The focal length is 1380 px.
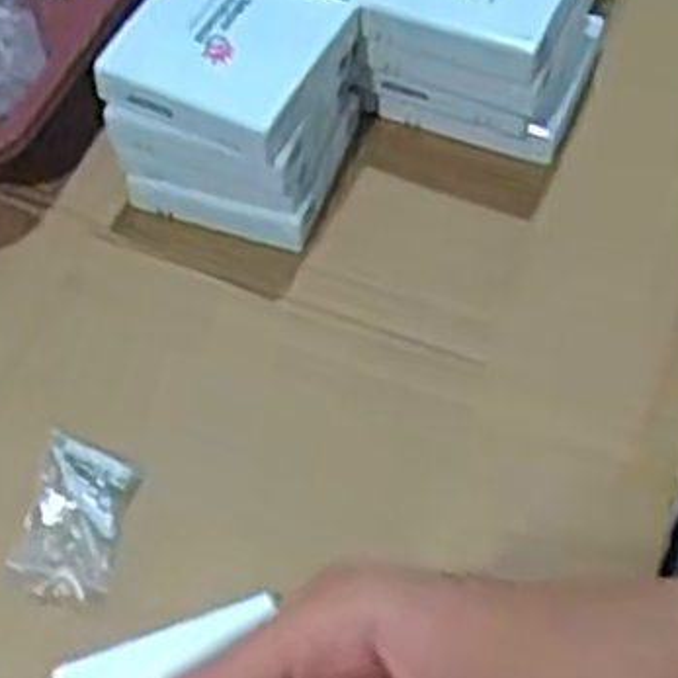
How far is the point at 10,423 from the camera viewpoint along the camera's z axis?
55.6cm

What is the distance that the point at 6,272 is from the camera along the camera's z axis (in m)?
0.603

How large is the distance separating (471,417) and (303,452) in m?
0.072

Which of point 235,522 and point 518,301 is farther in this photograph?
point 518,301

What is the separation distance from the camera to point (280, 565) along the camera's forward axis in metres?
0.546

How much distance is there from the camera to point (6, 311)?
588 millimetres

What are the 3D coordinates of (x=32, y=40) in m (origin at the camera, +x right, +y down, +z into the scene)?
(-0.153, -0.149, 0.667)

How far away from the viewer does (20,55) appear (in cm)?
66.0

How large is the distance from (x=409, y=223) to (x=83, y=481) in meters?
0.192

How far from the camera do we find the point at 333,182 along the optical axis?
63.1 cm

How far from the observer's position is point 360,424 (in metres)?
0.577

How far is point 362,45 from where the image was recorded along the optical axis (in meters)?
0.610

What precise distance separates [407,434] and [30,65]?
26.0 centimetres

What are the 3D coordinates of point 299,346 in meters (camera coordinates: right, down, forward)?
(-0.017, 0.003, 0.592)

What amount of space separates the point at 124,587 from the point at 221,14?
239 mm

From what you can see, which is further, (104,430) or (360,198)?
(360,198)

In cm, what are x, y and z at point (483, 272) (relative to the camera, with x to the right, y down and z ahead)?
(6.3, -3.0, 61.7)

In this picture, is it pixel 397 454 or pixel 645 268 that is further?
pixel 645 268

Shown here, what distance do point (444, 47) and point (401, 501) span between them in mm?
195

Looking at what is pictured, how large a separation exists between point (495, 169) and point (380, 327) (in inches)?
4.19

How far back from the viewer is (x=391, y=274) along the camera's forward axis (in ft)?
2.012
